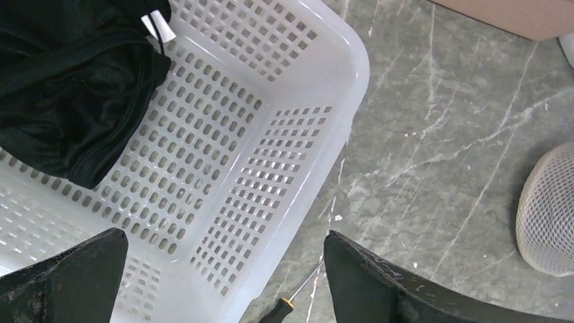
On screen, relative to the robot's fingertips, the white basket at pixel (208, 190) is higher.
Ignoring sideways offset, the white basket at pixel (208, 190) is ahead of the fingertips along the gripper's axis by 137 mm.
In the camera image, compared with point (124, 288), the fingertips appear higher.
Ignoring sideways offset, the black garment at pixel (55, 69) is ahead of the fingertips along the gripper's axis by 158 mm.
